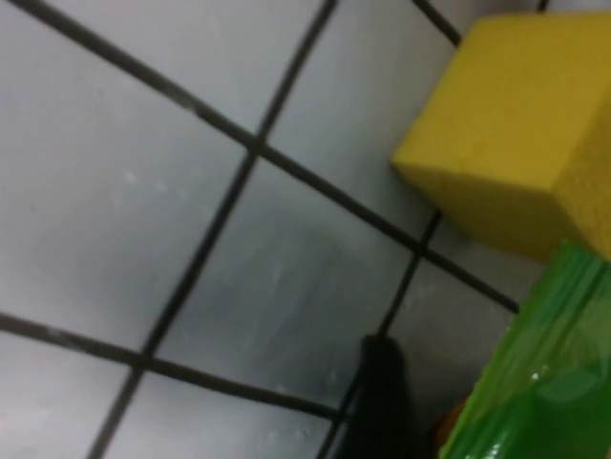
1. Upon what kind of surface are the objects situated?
A pale tiled surface
2. Any idea how far the surface at (x=479, y=82) is from the surface at (x=255, y=132)?
I'd say 4.5 centimeters.
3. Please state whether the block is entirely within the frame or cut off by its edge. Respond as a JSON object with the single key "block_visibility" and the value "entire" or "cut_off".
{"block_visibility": "cut_off"}
4. how far between the surface at (x=472, y=179) and the yellow block @ (x=516, y=134)
Around 1.0 centimeters, point to point.
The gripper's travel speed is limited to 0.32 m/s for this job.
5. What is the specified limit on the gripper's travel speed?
0.32 m/s
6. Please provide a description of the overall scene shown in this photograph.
The photograph shows a surface of pale grey-white tiles separated by dark grout lines. A yellow block lies at the upper right, and a shiny green packet with a ridged edge is at the lower right. A dark, blurred shape is visible near the bottom, beside the packet.
